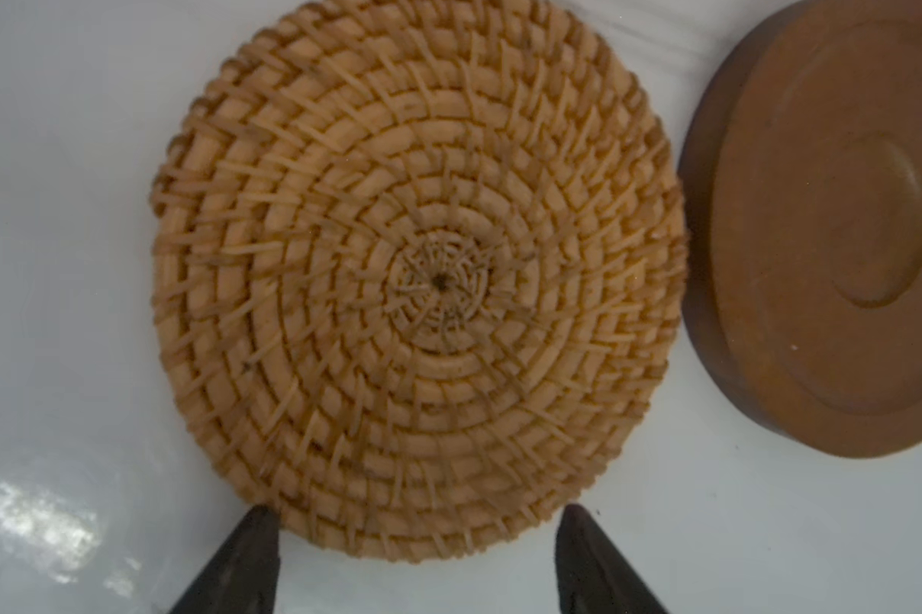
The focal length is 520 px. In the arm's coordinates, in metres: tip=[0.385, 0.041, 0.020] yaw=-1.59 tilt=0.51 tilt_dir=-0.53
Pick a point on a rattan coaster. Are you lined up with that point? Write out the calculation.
Rattan coaster: pixel (419, 268)
Spot straight below the gripper: (407, 529)
Offset right in the image ≈ 0.002 m
Offset up in the image ≈ 0.046 m
Image right, in the arm's axes = (cos(yaw), sin(yaw)) = (cos(-1.59), sin(-1.59)) = (-0.019, -1.000)
Image up, in the arm's axes = (-sin(yaw), cos(yaw)) = (1.000, -0.019)
Move = offset right × image right + offset up × image up = 0.002 × (-0.019, -1.000) + 0.046 × (1.000, -0.019) = (0.046, -0.003) m
Goal = tip + move = (0.385, 0.041) + (0.046, -0.003) = (0.431, 0.038) m
Length of the move = √(0.046² + (-0.003)²) = 0.046 m
Lined up (within 0.02 m)? 0.046 ≥ 0.02, so no
